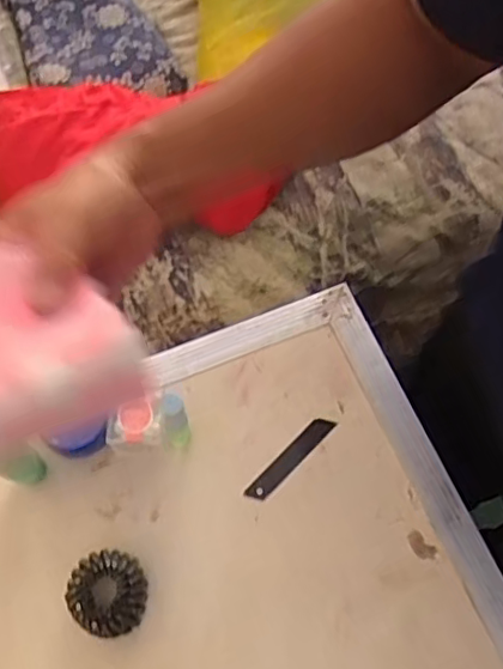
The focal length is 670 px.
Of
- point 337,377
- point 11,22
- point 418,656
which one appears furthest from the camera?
point 11,22

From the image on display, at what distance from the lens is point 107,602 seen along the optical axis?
1.728 ft

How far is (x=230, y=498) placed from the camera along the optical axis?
0.594 metres

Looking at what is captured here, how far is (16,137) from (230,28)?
0.981ft

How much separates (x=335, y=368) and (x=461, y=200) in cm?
37.5

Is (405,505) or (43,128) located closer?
(405,505)

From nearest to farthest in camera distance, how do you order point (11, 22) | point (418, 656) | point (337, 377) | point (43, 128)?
point (418, 656)
point (337, 377)
point (43, 128)
point (11, 22)

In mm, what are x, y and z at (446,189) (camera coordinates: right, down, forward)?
(250, -188, 891)

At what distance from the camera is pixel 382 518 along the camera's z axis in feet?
1.946

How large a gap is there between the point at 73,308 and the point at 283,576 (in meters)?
0.335

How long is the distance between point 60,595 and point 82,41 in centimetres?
70.3

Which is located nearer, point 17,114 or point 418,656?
point 418,656

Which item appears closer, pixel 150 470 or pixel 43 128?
pixel 150 470

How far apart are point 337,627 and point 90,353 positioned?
361 mm

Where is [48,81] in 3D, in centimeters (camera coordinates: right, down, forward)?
(-26.5, -33.0, 85.3)

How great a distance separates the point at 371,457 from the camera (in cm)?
61.2

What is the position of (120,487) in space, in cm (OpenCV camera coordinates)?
(-11.5, 13.4, 58.7)

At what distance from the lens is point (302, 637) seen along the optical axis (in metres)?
0.556

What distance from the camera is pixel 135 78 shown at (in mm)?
861

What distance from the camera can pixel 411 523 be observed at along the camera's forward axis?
59.1 cm

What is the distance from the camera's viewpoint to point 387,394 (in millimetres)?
637

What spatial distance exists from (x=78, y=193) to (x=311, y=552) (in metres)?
0.367

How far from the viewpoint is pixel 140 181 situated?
1.331 feet
